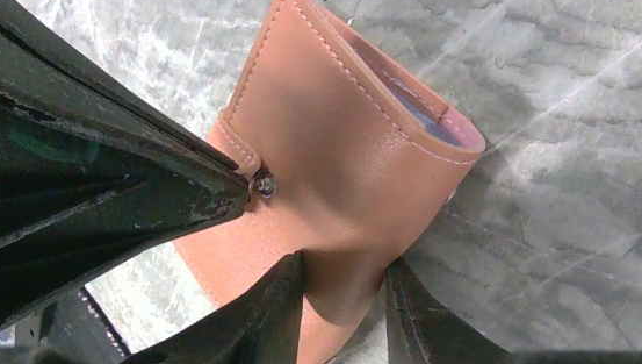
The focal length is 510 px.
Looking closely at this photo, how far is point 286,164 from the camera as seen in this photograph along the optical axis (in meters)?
0.143

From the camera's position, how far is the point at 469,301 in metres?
0.138

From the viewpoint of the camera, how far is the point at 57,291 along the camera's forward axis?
11.9cm

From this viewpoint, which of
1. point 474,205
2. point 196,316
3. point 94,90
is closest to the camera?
point 94,90

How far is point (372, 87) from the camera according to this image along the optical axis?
0.119m

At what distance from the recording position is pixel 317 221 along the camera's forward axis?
5.46 inches

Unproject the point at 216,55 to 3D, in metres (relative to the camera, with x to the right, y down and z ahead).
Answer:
(-0.039, -0.048, 0.198)

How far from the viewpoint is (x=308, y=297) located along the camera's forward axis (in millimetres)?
150

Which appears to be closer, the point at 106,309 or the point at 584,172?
the point at 584,172

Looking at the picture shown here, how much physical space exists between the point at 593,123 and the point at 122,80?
21.0 cm

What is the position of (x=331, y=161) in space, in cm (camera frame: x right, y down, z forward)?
(0.3, -0.5, 13.1)

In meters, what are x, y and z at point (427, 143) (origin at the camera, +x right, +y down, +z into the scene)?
(0.024, -0.009, 0.114)

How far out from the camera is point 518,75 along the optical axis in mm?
121

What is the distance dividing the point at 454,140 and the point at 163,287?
18.0cm

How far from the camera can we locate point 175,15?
0.212 metres

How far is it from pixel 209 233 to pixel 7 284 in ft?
0.217

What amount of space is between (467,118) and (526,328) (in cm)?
5.8

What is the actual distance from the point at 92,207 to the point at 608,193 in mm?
117

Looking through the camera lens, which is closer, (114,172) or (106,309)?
(114,172)

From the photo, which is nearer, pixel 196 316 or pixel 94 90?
pixel 94 90

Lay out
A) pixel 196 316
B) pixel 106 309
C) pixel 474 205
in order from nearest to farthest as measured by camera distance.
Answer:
pixel 474 205, pixel 196 316, pixel 106 309

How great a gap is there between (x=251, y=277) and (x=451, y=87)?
8.5cm

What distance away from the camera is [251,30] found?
7.22 inches
